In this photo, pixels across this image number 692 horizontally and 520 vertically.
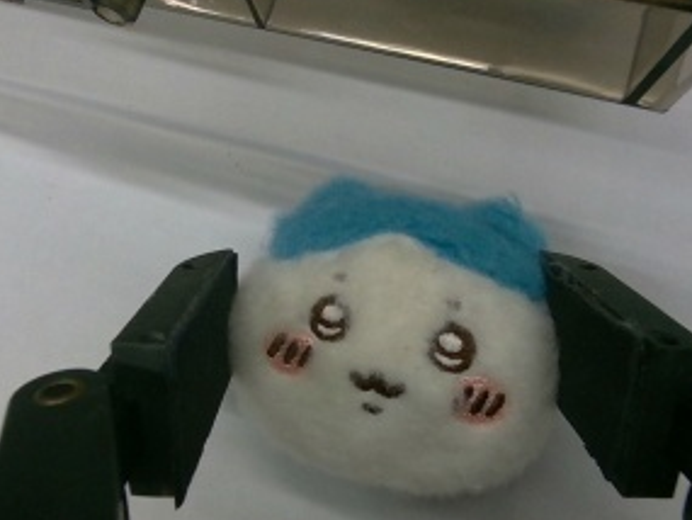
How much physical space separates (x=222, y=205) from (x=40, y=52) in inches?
3.01

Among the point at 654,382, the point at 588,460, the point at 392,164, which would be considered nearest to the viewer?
the point at 654,382

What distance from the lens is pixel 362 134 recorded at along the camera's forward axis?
13.3 centimetres

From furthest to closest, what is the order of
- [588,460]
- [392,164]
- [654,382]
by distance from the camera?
[392,164] → [588,460] → [654,382]

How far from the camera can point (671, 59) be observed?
0.256 ft

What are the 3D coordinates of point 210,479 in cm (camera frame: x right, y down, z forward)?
(-3.0, 4.9, 11.7)

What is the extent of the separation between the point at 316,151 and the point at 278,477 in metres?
0.077

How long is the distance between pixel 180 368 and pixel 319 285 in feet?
0.075

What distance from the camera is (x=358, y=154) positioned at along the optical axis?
0.132 m

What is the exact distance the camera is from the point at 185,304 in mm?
73

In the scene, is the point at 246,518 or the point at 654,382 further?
the point at 246,518

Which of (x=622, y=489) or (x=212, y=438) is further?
(x=212, y=438)

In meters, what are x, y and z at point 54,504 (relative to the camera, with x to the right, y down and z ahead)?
(-0.026, 0.022, 0.047)

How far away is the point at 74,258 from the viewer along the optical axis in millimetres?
134

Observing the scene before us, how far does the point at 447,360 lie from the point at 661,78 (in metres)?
0.056

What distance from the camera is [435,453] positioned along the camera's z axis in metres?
0.076

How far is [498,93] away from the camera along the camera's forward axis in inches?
5.20

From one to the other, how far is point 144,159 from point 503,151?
0.092 metres

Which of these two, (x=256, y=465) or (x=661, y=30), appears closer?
(x=661, y=30)

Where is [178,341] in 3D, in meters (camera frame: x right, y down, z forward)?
(-0.021, 0.010, 0.066)

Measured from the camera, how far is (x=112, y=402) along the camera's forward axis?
6.3cm

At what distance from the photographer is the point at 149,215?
134mm
